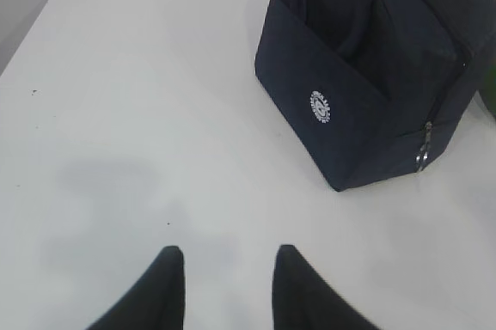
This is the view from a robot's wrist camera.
**Question:** Which way should the bag fabric seen at x=372, y=60 slide to reach the farther side edge of the photo, right or left?
**Answer:** Left

**Question:** To lose sight of the bag fabric seen at x=372, y=60 as quickly as possible by panning, which way should the camera go, right or left?
**Answer:** Left

